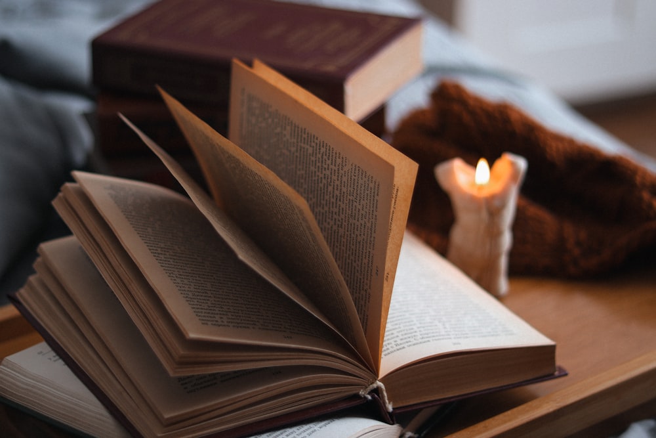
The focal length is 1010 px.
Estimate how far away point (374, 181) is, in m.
0.542
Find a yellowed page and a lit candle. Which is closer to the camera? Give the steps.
Yellowed page: at (331, 179), depth ≈ 57.6 cm
Lit candle: at (482, 217), depth ≈ 68.0 cm
Comparison: 57.6 < 68.0
Closer to the camera: yellowed page
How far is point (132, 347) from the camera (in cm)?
57.1
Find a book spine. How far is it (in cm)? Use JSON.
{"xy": [184, 77], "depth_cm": 76.0}
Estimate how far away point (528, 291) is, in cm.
72.2
